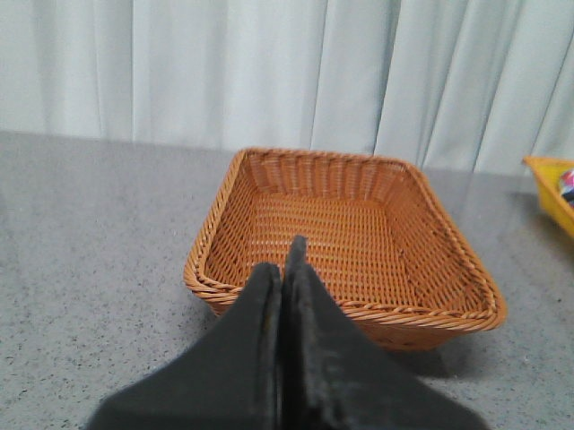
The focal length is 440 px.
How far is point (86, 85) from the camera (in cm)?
74.7
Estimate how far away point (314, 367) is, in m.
0.07
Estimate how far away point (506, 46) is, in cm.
74.0
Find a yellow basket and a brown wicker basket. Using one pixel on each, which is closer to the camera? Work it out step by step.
Yellow basket: at (547, 169), depth ≈ 66.1 cm
Brown wicker basket: at (401, 270), depth ≈ 45.4 cm
Comparison: 45.4 < 66.1
Closer: brown wicker basket
